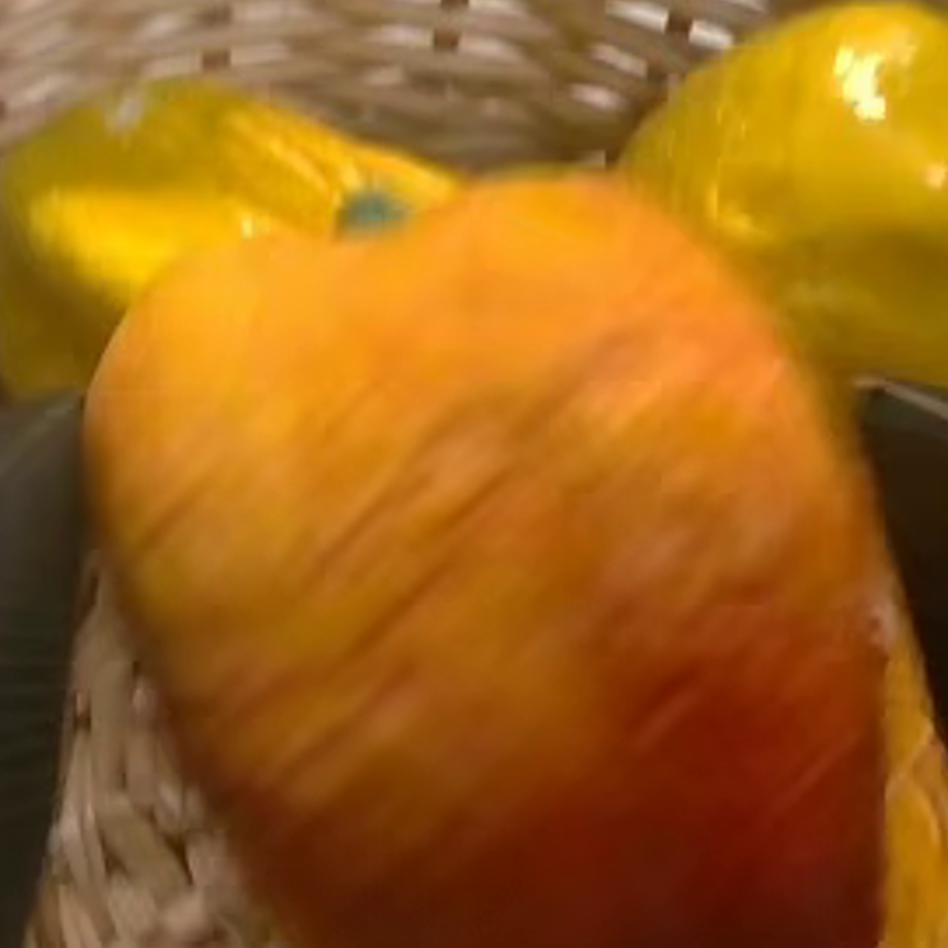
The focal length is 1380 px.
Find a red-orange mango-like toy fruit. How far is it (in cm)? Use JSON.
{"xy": [501, 638], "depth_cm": 7.8}
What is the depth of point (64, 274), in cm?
16.2
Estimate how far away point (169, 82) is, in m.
0.176
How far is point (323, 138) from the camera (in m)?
0.171
